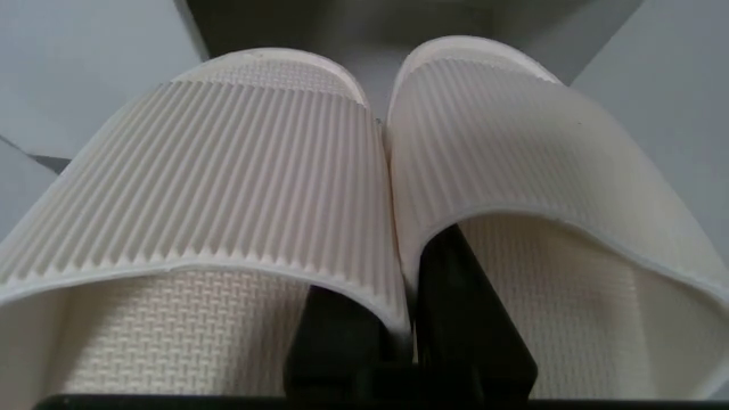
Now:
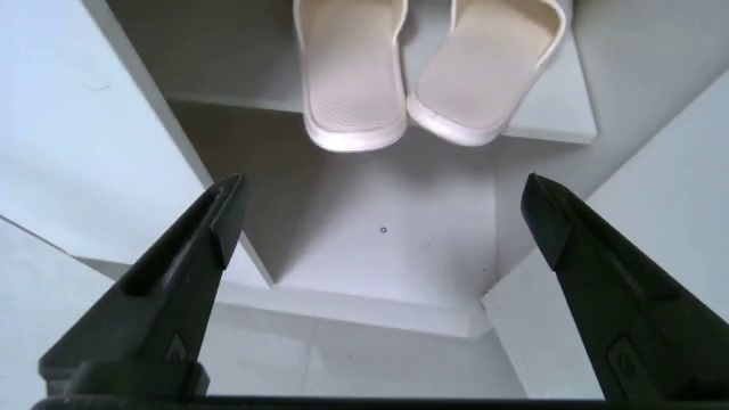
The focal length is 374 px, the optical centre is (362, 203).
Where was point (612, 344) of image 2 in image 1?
on the gripper
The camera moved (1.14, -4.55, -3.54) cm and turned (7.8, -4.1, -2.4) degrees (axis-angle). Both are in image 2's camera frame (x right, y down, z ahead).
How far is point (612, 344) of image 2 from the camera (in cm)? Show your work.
Match in image 1: it moves with the camera, so can't triangulate
Estimated depth ~ 8.6 cm
